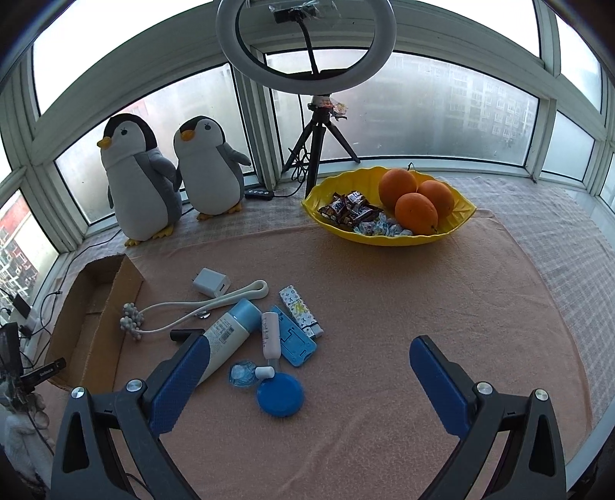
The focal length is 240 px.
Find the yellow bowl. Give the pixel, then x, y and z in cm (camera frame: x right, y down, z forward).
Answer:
(384, 239), at (10.1, -3.8, 30.4)

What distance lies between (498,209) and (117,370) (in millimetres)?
820

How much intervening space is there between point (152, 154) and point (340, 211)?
408 millimetres

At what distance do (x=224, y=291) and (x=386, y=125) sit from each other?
511 mm

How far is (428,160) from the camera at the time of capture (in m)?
0.54

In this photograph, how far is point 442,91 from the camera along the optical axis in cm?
39.6

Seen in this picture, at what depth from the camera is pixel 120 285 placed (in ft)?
1.00

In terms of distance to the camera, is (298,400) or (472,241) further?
(472,241)

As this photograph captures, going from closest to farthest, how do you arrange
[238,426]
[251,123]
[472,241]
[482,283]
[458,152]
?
[238,426] < [482,283] < [472,241] < [251,123] < [458,152]

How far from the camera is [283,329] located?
0.28 m

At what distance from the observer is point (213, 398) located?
0.768ft

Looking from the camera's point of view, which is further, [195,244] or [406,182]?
[195,244]

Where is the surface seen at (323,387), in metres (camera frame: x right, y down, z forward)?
(0.016, 0.130, 0.237)

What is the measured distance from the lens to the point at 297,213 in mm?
450

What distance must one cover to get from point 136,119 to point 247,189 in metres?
0.32

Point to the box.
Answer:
[98,312]

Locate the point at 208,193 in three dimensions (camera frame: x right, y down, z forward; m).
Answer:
(-0.202, -0.150, 0.432)

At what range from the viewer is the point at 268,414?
0.22 m

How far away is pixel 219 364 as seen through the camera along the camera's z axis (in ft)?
0.82
